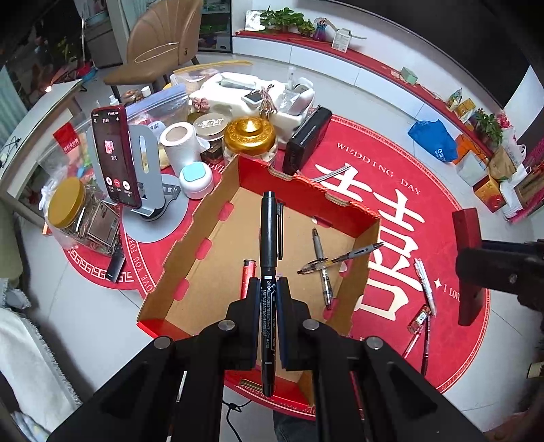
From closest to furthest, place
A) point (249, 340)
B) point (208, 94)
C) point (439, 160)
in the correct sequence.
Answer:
point (249, 340) → point (208, 94) → point (439, 160)

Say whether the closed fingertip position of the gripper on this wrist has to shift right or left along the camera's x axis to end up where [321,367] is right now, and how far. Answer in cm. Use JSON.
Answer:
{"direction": "right", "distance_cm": 1.8}

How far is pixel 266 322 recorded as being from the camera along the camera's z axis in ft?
0.36

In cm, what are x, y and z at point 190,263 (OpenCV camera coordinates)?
(-12.3, 5.0, 31.6)

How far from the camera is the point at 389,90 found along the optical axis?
1.11 meters

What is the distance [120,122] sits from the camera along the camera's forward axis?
18.2cm

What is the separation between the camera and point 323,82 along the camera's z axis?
1302mm

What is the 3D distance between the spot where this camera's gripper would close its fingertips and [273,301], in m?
0.02

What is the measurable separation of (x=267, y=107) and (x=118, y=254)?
437mm

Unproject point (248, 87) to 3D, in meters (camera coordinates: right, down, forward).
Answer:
(-0.038, -0.302, 0.358)

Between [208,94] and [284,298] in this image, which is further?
[208,94]

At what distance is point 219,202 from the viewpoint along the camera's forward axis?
0.33 m

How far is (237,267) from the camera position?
1.086ft

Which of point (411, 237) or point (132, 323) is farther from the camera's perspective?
point (132, 323)

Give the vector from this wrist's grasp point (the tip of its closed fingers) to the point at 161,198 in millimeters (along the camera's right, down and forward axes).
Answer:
(-148, -83, 134)

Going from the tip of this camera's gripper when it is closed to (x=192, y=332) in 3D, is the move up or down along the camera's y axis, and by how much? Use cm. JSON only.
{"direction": "down", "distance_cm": 12.3}

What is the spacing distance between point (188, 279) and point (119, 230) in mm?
238

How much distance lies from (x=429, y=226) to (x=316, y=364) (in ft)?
1.64

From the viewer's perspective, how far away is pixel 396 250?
36.2 centimetres

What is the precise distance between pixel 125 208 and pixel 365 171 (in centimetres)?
53.1

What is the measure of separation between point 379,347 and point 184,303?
0.31 metres

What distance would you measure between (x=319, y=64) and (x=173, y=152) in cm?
158.4

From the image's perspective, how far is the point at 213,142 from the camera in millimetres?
357

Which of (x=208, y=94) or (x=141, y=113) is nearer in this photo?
(x=141, y=113)

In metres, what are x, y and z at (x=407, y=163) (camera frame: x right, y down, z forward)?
(0.389, -0.189, 0.460)

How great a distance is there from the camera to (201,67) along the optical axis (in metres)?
0.41

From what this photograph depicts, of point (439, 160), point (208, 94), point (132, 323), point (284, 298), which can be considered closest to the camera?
point (284, 298)
